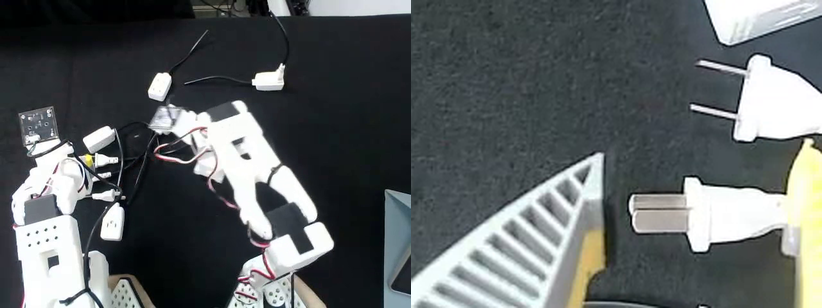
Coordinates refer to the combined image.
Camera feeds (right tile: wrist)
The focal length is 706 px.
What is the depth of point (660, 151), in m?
0.201
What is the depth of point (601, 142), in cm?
20.2
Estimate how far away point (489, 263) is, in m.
0.099
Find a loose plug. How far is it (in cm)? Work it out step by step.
Location: (788, 106)
Edge pixels: (784, 70), (784, 139)
Apparent size = 139 - 70 = 69 px
True size ≈ 1.9 cm
Distance from the camera = focal length × true size / apparent size = 706 × 1.9 / 69 = 19.4 cm
